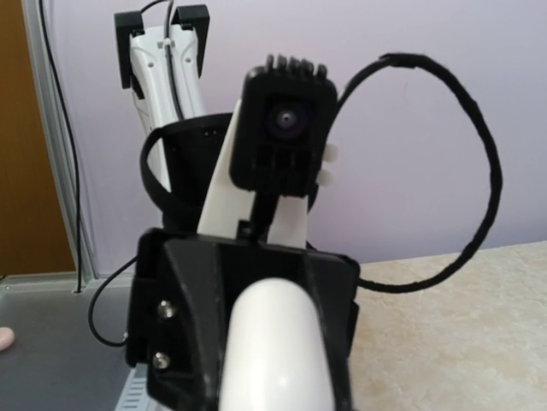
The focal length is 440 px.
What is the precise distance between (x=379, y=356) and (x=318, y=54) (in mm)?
476

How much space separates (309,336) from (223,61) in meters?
0.656

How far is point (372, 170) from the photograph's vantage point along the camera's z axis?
766mm

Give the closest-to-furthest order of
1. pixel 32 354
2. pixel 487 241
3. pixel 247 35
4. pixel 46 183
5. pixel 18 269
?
pixel 32 354 → pixel 247 35 → pixel 487 241 → pixel 46 183 → pixel 18 269

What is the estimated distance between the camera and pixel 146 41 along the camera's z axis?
38.1 cm

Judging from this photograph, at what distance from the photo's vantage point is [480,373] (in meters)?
0.460

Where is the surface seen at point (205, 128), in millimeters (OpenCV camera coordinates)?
(-36, -44, 245)

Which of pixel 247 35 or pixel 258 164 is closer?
pixel 258 164

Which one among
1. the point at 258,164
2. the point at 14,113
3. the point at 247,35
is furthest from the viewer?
the point at 14,113

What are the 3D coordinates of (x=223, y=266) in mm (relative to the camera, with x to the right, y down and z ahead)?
(-18, 24, 171)

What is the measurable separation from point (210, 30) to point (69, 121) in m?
0.294

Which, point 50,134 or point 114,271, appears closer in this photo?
point 50,134

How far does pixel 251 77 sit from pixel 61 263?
1.378 meters

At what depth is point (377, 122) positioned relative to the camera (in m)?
0.740

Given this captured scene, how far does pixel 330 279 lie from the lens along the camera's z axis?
0.165 metres

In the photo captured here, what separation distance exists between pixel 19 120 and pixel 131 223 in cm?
70.0

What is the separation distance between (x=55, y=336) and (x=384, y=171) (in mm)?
615

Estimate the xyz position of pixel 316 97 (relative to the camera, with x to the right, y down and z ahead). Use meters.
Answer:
(0.018, -0.040, 0.159)

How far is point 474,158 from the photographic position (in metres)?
0.763

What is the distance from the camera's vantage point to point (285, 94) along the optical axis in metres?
0.157

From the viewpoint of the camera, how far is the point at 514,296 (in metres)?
0.600

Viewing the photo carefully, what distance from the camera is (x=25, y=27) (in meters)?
0.707

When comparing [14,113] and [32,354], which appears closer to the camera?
[32,354]
